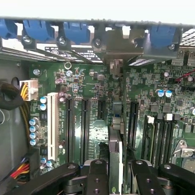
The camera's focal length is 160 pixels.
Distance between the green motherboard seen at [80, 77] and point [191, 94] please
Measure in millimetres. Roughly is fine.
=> The 3D distance between the green motherboard seen at [80, 77] and point [191, 94] comes to 142 millimeters.
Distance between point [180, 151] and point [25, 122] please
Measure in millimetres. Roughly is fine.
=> The 3D distance between point [180, 151] and point [25, 122] comes to 208 millimeters.
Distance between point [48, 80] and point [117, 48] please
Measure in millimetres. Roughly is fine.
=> The 3D distance between point [48, 80] and point [117, 48] comes to 139 millimeters.
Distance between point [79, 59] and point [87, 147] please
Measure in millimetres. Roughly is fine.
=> The 3D distance between point [79, 59] and point [87, 147] comes to 118 millimeters.
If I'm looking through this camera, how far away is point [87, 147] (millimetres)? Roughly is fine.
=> Looking through the camera, point [87, 147] is about 214 millimeters away.
